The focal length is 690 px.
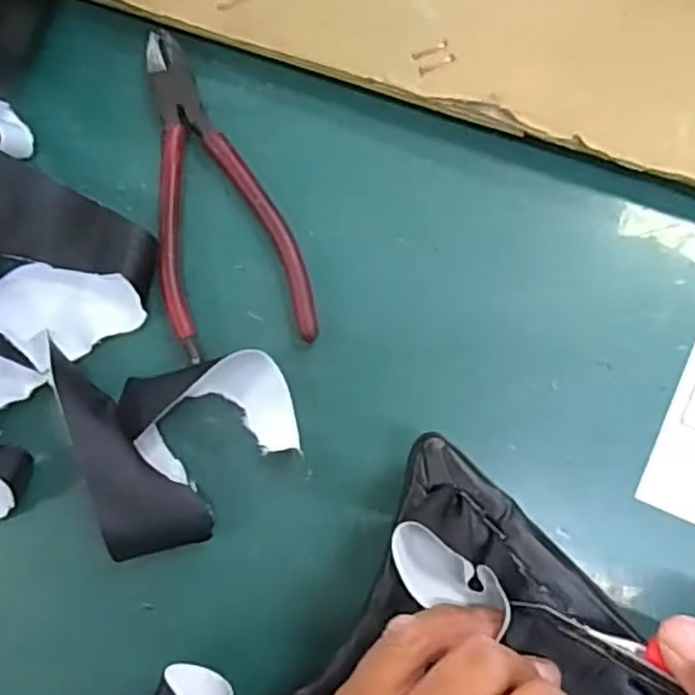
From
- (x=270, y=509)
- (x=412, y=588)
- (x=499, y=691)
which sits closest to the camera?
(x=499, y=691)

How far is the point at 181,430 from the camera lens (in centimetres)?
29.6

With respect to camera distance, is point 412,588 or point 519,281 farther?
point 519,281

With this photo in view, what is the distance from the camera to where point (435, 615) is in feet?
0.705

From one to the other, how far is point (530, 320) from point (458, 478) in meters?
0.087

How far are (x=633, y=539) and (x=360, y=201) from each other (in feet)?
0.590

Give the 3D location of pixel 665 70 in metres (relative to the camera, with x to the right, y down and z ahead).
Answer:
(0.130, -0.113, 0.294)

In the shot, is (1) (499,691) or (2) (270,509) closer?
(1) (499,691)

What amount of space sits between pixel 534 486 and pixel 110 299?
0.199 meters

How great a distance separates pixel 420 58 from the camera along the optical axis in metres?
0.301

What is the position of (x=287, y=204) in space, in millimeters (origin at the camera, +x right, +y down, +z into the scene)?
(-27, -64, 312)

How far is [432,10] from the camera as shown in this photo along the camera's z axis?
30.5 centimetres

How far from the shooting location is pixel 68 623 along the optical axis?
0.921 ft

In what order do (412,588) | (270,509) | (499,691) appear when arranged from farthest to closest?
(270,509) → (412,588) → (499,691)

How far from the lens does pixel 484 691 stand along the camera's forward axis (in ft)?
0.604

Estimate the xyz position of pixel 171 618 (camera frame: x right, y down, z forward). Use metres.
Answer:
(-0.073, 0.112, 0.279)

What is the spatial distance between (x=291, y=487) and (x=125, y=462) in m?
0.068

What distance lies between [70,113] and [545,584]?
0.289 m

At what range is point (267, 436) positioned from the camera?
11.39 inches

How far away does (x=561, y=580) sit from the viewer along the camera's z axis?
232 mm

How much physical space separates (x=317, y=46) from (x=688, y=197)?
0.171 m

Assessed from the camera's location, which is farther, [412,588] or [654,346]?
[654,346]

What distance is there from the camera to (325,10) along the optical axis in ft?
1.022
